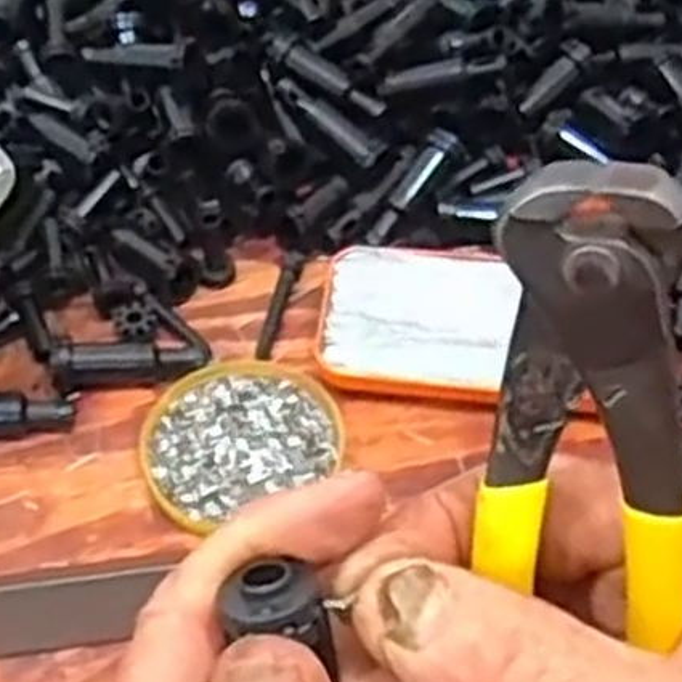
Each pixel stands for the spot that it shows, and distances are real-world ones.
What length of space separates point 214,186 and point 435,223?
11.4cm

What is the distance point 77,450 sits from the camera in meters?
0.524

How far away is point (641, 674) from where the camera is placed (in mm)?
210

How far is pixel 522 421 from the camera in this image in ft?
0.723

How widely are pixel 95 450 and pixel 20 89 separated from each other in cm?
21.5

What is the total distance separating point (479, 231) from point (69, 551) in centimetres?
24.0

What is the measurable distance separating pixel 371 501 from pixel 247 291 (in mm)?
360

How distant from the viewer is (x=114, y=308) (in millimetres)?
564

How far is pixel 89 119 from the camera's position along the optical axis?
604mm

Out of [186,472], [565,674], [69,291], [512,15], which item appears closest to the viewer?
[565,674]

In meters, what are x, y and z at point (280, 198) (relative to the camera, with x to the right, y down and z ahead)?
(-0.029, -0.069, 0.585)

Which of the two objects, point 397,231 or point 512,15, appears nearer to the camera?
point 397,231

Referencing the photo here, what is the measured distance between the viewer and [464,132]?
2.019ft

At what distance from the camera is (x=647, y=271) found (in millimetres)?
194

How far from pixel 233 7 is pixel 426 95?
0.379 feet

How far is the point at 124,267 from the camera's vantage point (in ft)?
1.925

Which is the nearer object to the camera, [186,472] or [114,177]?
[186,472]

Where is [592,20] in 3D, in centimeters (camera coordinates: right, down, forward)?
(12.9, -16.4, 62.3)

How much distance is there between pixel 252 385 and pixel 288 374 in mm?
17

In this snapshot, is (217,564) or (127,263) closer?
(217,564)

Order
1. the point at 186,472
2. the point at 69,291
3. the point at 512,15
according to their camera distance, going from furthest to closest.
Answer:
the point at 512,15 > the point at 69,291 > the point at 186,472

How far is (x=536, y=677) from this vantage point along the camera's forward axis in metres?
0.208

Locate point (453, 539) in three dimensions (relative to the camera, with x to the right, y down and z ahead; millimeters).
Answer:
(22, 38, 235)
